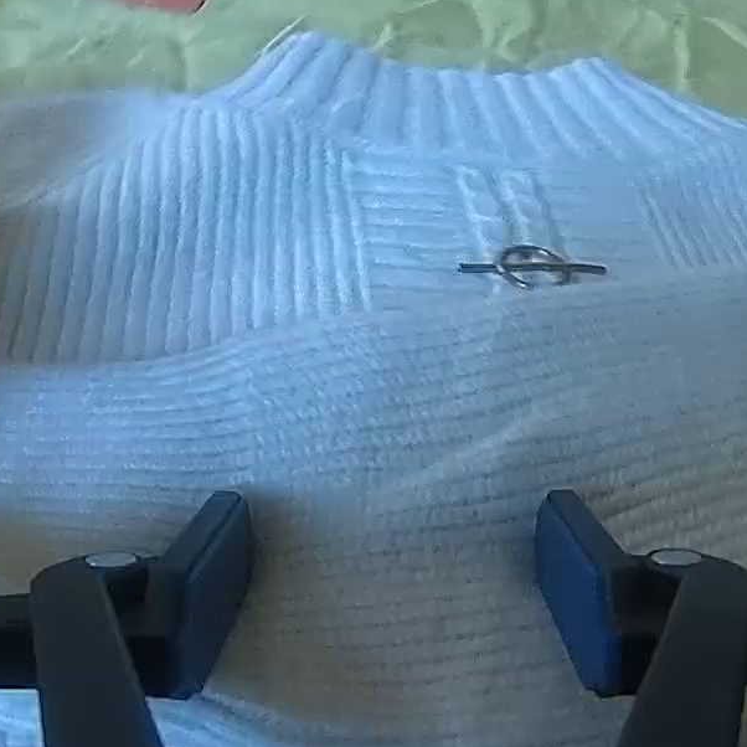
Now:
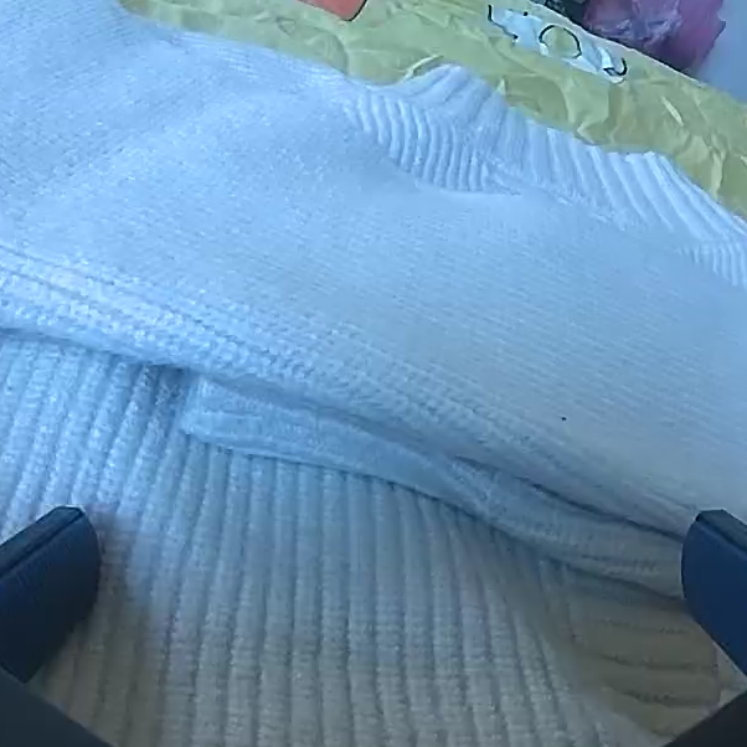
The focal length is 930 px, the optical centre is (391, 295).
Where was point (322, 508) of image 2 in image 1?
out of view
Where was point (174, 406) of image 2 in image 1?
out of view
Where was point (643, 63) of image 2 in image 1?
out of view
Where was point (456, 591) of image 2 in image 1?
out of view
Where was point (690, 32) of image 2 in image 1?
out of view
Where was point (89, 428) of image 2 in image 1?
out of view
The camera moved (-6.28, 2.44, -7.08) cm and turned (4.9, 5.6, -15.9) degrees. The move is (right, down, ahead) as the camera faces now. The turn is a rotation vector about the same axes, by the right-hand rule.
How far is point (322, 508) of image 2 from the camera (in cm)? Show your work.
Match in image 1: out of view, so can't triangulate
Depth ≈ 16.7 cm
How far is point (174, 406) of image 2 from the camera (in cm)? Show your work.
Match in image 1: out of view, so can't triangulate
Depth ≈ 17.0 cm
